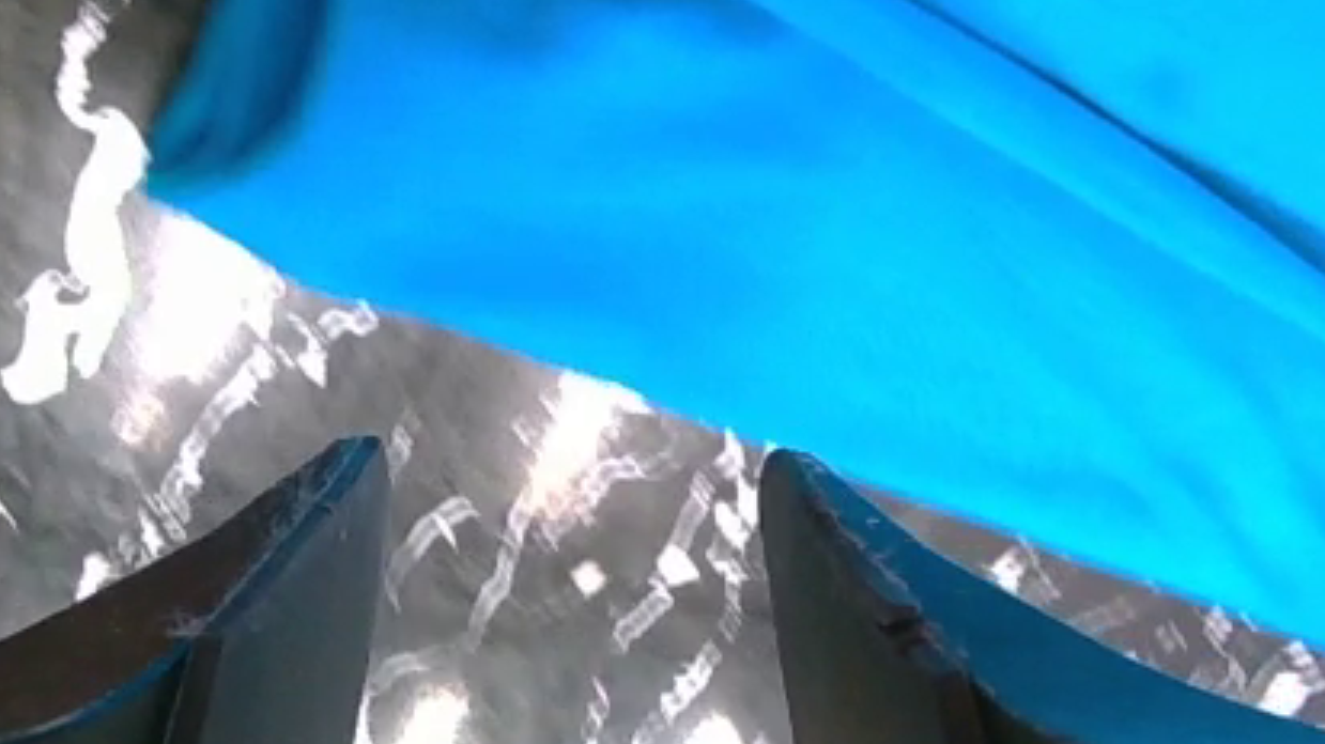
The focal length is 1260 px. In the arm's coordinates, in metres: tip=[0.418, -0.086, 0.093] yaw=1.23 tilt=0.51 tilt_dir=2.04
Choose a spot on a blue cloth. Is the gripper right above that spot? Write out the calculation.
Blue cloth: pixel (973, 11)
Spot straight below the gripper: (414, 213)
Gap right in the picture ≈ 0.106 m
Gap up in the picture ≈ 0.027 m
Picture right, in the arm's axes = (cos(yaw), sin(yaw)) = (cos(1.23), sin(1.23)) = (0.334, 0.942)
Picture up, in the arm's axes = (-sin(yaw), cos(yaw)) = (-0.942, 0.334)
Move = gap right × picture right + gap up × picture up = 0.106 × (0.334, 0.942) + 0.027 × (-0.942, 0.334) = (0.010, 0.109) m
Target = tip + move = (0.418, -0.086) + (0.010, 0.109) = (0.428, 0.023) m
Distance to move = √(0.010² + 0.109²) = 0.109 m
Lined up (within 0.02 m)? 0.109 ≥ 0.02, so no
